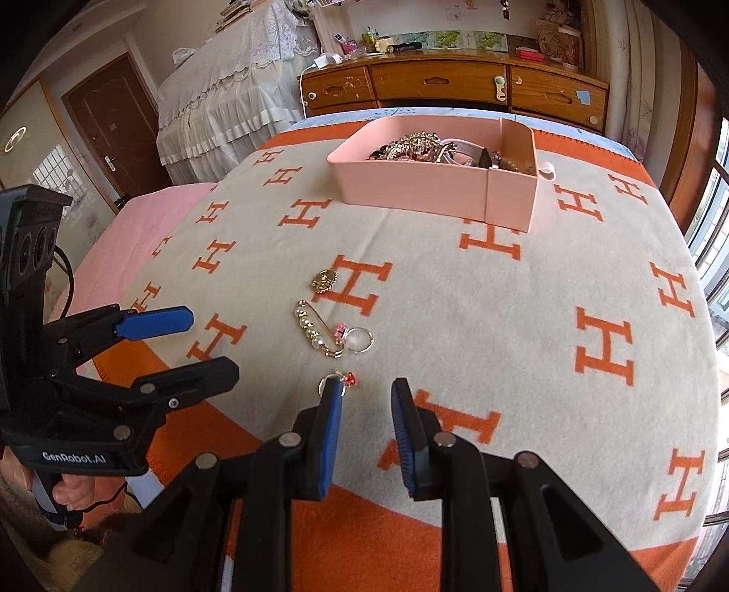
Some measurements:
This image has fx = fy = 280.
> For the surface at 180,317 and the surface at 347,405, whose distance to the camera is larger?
The more distant is the surface at 180,317.
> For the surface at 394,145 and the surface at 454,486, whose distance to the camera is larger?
The more distant is the surface at 394,145.
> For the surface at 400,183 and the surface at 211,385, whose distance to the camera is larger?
The more distant is the surface at 400,183.
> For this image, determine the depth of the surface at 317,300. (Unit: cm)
I'd estimate 19 centimeters.
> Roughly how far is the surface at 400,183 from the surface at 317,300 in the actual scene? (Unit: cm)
Best guess: 11 centimeters.
